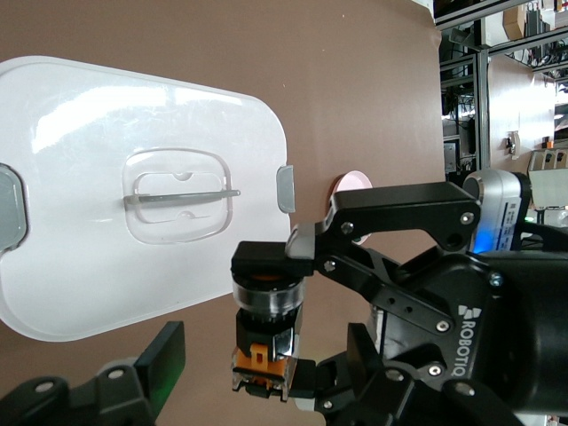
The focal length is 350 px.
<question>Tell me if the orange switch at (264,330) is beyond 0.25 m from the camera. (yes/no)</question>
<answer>no</answer>
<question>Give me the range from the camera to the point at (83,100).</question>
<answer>0.290 m</answer>
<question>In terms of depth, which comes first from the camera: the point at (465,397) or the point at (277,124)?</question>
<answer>the point at (465,397)</answer>
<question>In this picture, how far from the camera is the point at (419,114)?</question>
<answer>1.140 m</answer>
